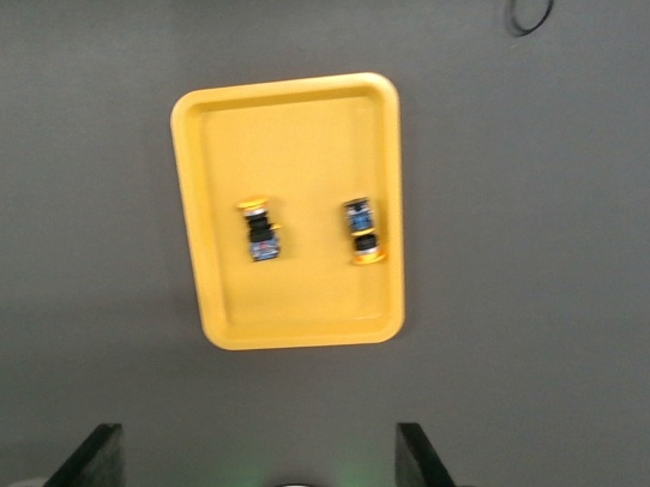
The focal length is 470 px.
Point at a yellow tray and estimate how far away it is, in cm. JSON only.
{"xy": [311, 145], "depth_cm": 57.7}
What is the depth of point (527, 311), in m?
0.615
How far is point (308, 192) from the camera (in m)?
0.594
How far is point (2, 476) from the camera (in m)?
0.781
